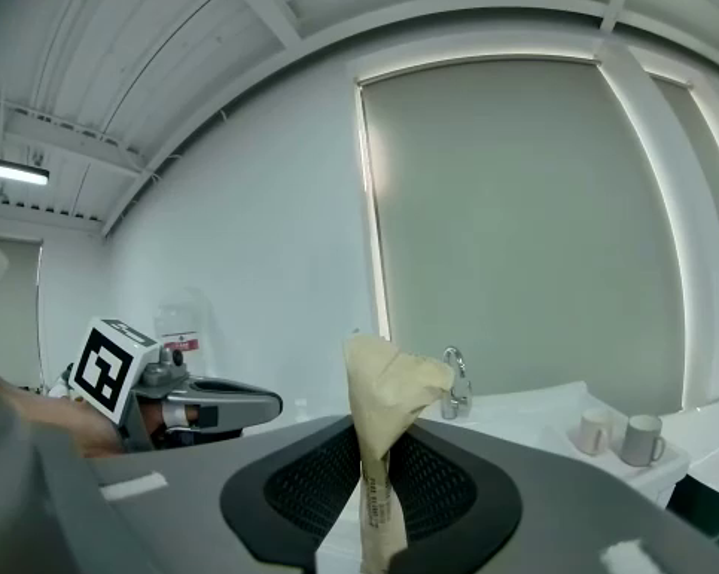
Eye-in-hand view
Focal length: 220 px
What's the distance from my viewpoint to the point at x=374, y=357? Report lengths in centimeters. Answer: Close to 10.0 cm.
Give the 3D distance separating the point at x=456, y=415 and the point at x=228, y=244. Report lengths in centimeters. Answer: It's about 135.1 cm.
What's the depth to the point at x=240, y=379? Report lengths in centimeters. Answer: I'd estimate 105.1 cm.
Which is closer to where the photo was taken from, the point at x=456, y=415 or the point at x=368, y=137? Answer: the point at x=456, y=415
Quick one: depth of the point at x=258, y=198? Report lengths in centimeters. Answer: About 112.6 cm.
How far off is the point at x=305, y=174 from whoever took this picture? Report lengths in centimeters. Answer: Roughly 102.8 cm from the viewpoint.
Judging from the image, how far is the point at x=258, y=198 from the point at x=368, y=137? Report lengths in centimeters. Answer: I get 65.1 cm.
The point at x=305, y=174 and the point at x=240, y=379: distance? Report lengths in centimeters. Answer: It comes to 107.6 cm.
